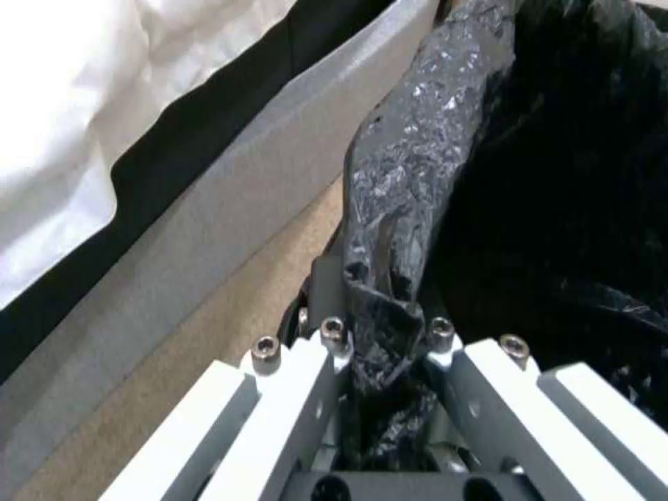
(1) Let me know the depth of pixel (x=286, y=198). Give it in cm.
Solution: 59cm
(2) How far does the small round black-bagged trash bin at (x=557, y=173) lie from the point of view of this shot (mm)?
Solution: 182mm
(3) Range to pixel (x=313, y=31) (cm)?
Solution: 52cm
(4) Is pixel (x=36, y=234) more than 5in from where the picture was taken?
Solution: Yes
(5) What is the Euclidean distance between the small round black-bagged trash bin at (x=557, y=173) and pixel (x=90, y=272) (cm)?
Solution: 38cm
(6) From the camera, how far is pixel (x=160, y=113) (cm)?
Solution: 30cm
